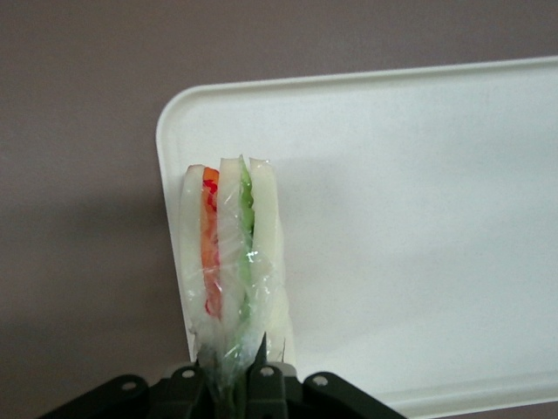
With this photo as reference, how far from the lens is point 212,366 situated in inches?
4.83

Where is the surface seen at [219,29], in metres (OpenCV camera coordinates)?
(-0.041, -0.123, 0.224)

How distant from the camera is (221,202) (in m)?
0.149

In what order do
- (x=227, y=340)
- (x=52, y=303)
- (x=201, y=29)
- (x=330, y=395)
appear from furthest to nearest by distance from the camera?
(x=52, y=303) → (x=201, y=29) → (x=227, y=340) → (x=330, y=395)

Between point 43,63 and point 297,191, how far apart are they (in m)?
0.188

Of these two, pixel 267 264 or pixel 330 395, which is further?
pixel 267 264

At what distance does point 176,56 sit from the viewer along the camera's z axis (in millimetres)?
225

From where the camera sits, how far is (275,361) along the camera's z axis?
128 millimetres

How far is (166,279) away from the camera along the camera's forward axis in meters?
0.249

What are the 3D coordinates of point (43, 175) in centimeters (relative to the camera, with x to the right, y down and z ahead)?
(-16.4, -2.7, 23.1)

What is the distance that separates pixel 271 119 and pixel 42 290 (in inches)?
8.13

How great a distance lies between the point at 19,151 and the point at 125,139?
0.071 metres

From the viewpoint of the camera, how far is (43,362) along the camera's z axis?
253 millimetres

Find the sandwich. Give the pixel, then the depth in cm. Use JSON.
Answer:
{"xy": [232, 253], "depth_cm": 13.9}

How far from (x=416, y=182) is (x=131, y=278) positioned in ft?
0.726

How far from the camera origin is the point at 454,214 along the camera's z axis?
25.6 centimetres

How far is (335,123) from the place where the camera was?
9.38 inches

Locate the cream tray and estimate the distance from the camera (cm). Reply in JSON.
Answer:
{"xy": [418, 174], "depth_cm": 24.9}

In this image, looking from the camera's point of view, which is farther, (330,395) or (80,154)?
(80,154)
